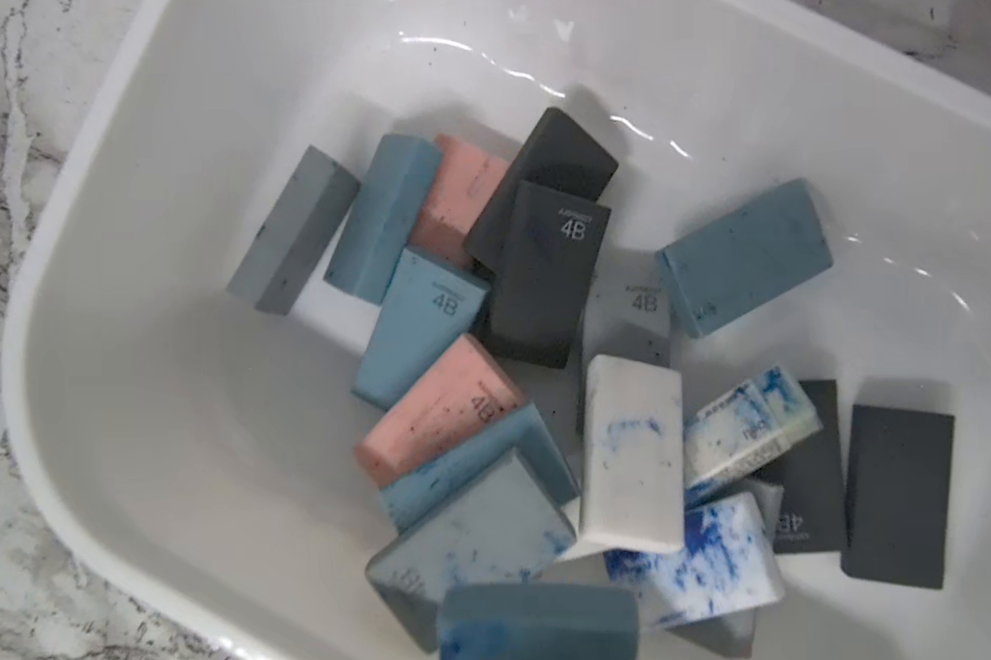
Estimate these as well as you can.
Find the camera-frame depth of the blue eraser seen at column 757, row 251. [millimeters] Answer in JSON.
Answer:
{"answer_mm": 195}
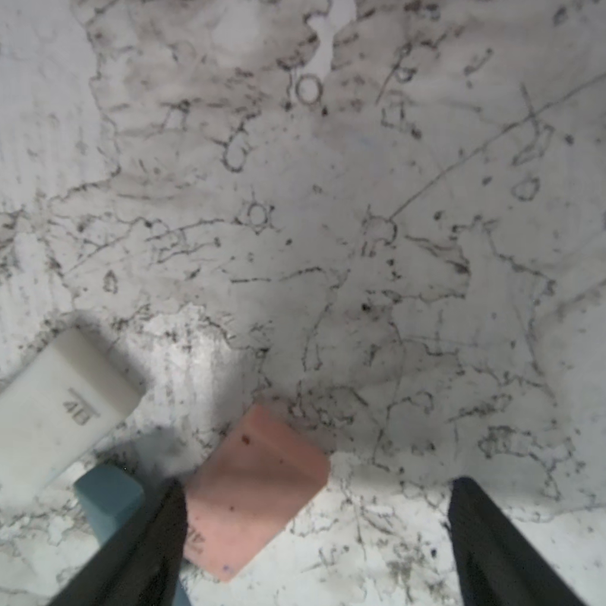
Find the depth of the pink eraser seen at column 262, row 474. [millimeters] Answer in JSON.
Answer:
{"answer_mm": 100}
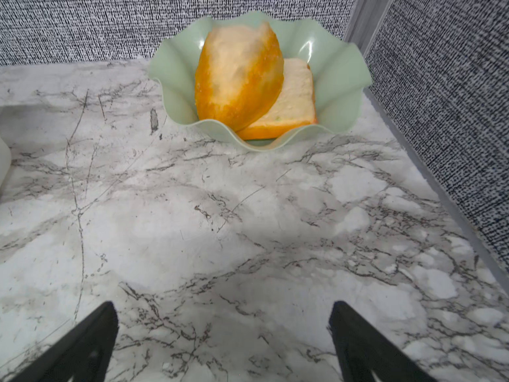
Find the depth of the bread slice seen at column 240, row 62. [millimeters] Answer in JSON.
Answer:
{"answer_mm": 203}
